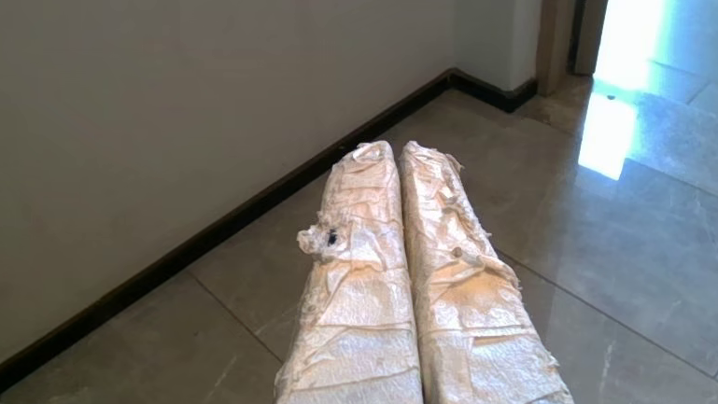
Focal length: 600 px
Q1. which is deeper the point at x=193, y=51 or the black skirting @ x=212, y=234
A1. the black skirting @ x=212, y=234

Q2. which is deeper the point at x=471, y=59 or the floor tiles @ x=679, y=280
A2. the point at x=471, y=59

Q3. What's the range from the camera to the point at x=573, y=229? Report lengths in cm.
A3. 108.9 cm

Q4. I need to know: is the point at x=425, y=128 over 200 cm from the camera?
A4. no

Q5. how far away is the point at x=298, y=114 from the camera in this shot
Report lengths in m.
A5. 1.145 m

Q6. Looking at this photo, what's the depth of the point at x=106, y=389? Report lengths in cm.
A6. 92.5 cm

